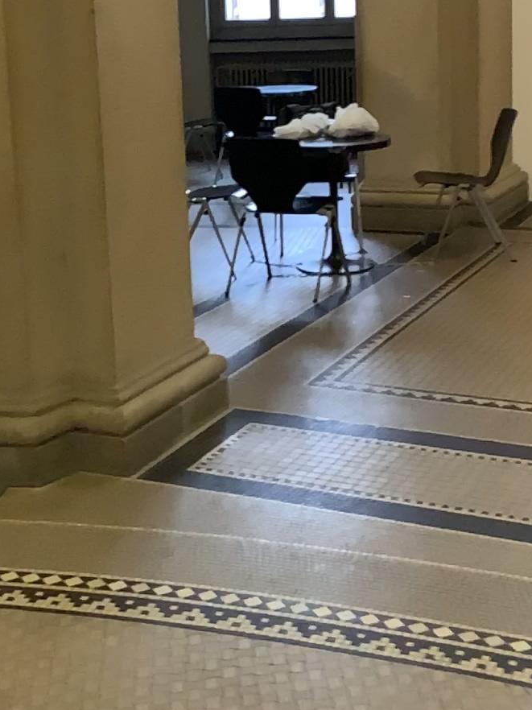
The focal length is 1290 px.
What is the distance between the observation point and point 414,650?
3.10m

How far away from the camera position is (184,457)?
14.3ft

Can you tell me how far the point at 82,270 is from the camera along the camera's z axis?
418 centimetres

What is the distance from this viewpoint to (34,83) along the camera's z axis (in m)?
4.02

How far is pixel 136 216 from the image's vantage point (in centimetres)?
431

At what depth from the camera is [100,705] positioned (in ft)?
9.63

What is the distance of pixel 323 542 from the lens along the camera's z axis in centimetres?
370

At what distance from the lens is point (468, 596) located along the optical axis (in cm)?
335

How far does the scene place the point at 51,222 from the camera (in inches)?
162
